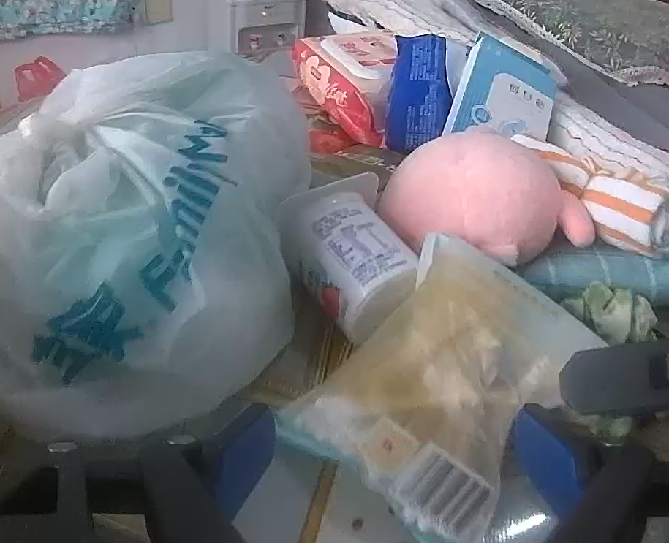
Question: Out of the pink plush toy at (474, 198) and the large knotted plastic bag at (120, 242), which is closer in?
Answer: The large knotted plastic bag

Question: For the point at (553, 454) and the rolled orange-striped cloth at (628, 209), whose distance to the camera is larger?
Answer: The rolled orange-striped cloth at (628, 209)

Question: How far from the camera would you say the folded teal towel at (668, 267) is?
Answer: Approx. 25.6 centimeters

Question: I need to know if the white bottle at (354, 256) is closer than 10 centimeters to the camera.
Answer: No

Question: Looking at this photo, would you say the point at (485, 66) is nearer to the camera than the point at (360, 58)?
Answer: Yes

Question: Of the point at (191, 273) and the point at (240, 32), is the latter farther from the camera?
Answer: Yes

